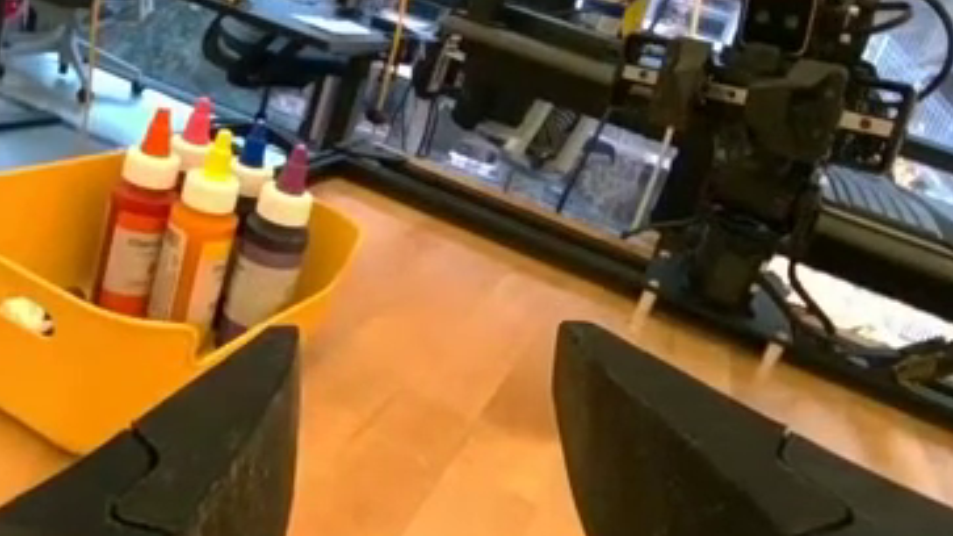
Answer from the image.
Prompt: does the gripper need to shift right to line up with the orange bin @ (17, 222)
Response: no

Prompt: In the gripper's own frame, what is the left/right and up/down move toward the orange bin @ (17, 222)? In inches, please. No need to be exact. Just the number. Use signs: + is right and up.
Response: -7, -4

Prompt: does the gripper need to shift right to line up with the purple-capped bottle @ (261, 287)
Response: no

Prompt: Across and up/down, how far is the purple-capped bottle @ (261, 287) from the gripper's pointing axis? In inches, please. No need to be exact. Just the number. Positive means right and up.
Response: -2, -5

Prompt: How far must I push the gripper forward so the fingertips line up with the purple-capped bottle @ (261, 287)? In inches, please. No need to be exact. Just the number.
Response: 12

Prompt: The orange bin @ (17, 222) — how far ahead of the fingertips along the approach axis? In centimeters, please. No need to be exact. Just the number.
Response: 30

